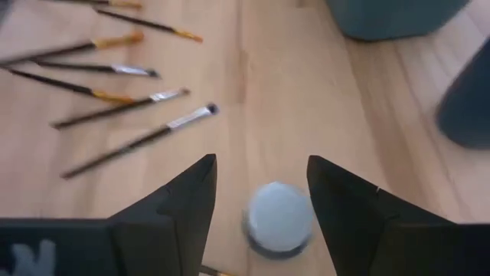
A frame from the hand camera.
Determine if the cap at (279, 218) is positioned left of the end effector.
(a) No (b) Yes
(a)
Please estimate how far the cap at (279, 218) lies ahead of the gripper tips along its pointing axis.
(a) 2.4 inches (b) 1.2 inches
(a)
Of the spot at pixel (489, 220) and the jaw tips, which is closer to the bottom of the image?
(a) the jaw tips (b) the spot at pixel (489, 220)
(b)
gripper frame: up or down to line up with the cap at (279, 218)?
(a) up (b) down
(b)
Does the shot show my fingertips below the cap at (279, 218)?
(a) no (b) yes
(a)
